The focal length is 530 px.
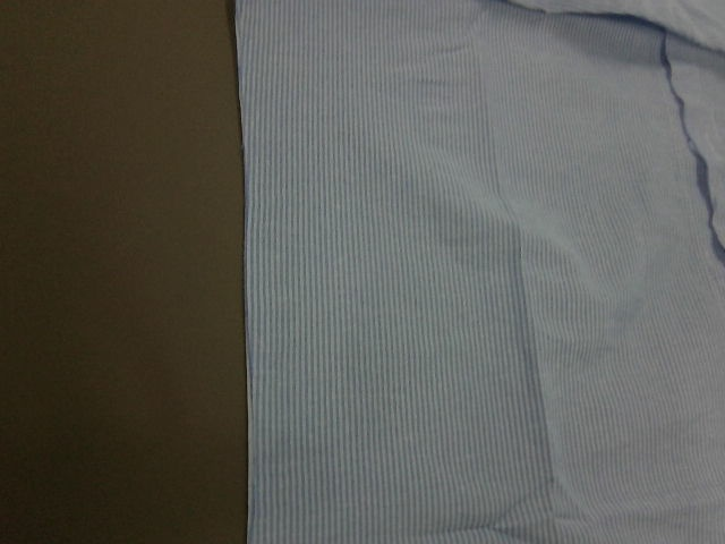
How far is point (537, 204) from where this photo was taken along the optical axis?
0.903 ft

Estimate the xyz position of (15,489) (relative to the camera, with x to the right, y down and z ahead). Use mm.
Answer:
(-123, 76, 186)

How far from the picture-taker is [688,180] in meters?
0.310

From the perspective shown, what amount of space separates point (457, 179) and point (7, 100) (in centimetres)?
20.3

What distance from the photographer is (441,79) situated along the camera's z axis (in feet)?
0.922

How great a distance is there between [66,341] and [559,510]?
0.717 ft

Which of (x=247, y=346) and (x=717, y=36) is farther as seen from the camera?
(x=717, y=36)

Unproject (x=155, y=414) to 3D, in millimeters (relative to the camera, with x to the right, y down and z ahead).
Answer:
(-80, 54, 204)

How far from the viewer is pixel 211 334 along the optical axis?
21.7cm

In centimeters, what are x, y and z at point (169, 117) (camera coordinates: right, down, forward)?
(-8.7, -7.1, 23.6)

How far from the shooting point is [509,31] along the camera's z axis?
302 millimetres

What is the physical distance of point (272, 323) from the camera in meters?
0.225

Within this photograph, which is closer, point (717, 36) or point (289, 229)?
point (289, 229)

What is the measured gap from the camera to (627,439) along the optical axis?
0.255 meters

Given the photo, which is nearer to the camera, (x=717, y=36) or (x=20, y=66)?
(x=20, y=66)

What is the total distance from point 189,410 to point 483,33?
25.0 cm

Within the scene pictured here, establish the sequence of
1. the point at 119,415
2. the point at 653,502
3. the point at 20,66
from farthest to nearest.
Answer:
the point at 653,502
the point at 20,66
the point at 119,415

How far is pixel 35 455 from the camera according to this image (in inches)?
7.48

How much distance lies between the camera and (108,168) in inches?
8.77

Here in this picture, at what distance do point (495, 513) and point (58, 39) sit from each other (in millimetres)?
282

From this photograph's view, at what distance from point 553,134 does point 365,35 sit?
0.115 metres

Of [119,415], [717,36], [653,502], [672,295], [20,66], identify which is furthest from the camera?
[717,36]

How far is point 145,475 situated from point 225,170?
0.130 m
